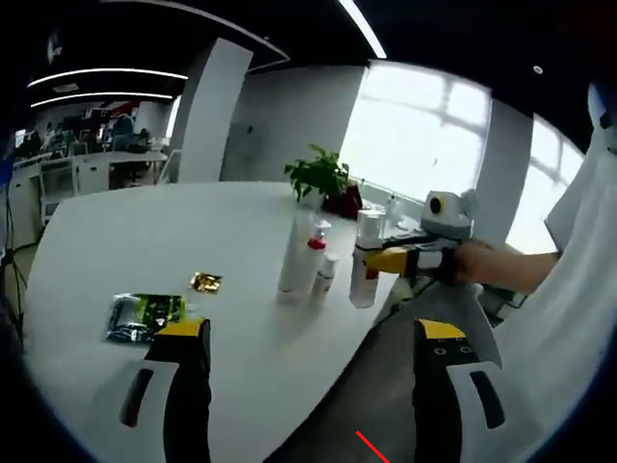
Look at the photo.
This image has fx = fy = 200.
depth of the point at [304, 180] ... 43.2 inches
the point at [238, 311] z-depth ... 13.5 inches
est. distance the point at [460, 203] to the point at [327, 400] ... 13.4 inches
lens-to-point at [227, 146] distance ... 138.3 inches
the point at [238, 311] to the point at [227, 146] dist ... 155.7 inches
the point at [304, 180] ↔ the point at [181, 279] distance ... 33.8 inches
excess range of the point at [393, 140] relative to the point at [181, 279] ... 72.7 inches
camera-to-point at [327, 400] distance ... 8.8 inches
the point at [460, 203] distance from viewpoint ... 8.9 inches
